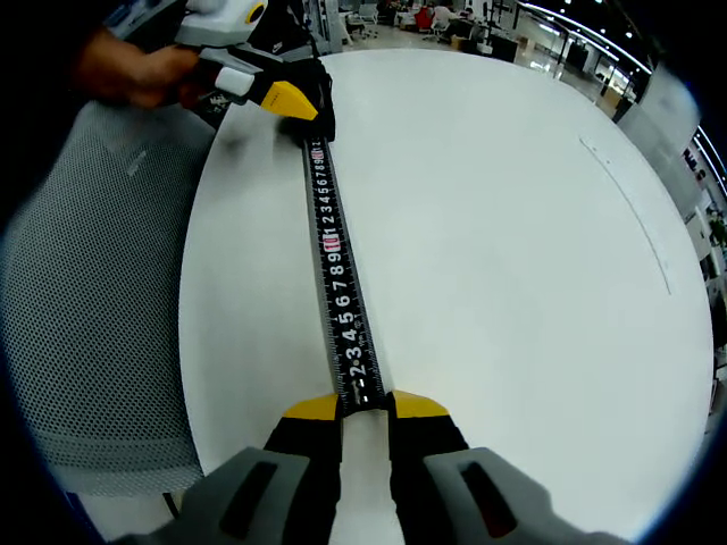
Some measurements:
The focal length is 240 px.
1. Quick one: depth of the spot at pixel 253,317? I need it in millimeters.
~148 mm.
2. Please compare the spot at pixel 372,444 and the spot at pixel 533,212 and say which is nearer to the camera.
The spot at pixel 372,444.
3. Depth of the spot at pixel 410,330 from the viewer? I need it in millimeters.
~142 mm.
